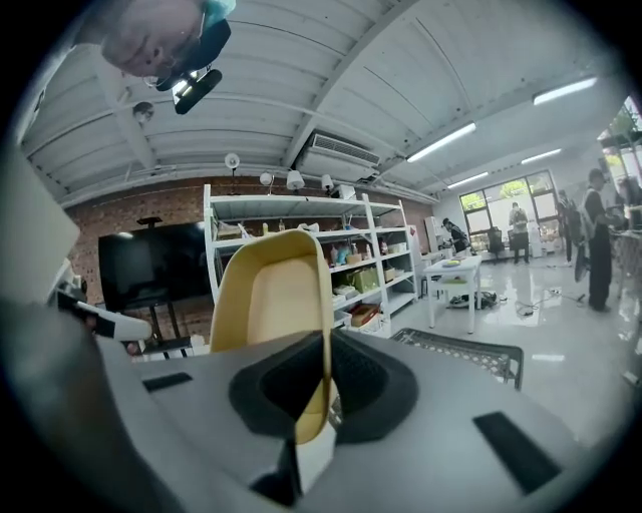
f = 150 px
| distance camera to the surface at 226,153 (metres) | 1.72 |
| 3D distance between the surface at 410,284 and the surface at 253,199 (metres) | 2.99 |
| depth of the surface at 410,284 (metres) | 2.76 |
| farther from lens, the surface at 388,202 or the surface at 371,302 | surface at 388,202 |
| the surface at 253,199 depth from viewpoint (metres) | 1.34 |
